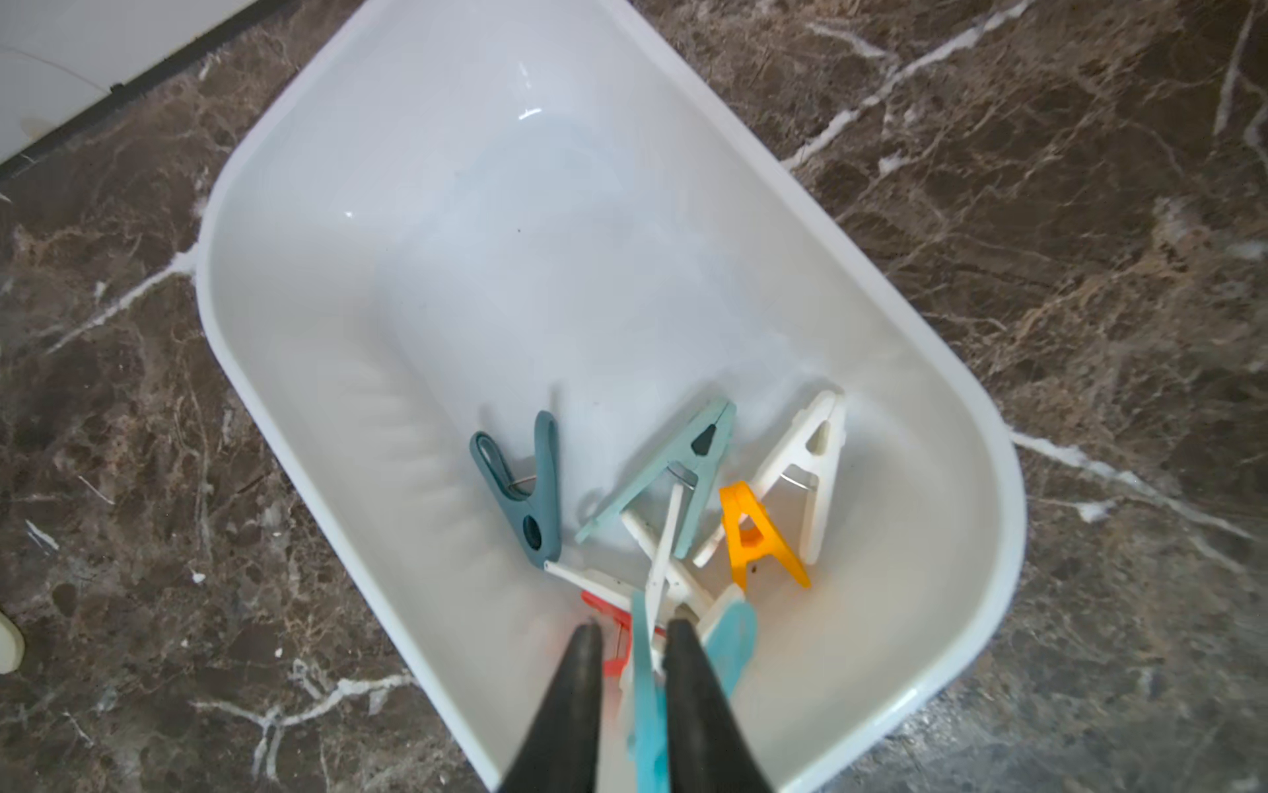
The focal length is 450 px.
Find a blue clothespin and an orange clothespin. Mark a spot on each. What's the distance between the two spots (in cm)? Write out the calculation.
Blue clothespin: pixel (530, 510), depth ≈ 17.6 cm
Orange clothespin: pixel (755, 543), depth ≈ 15.8 cm
Offset in the image plane ≈ 8.4 cm
Depth offset = 17.6 − 15.8 = 1.8 cm
Total distance = √(offset in the image plane² + depth offset²) = √(8.4² + 1.8²) = 8.6 cm
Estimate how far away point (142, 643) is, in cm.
22.5
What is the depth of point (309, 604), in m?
0.211
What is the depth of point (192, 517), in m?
0.224
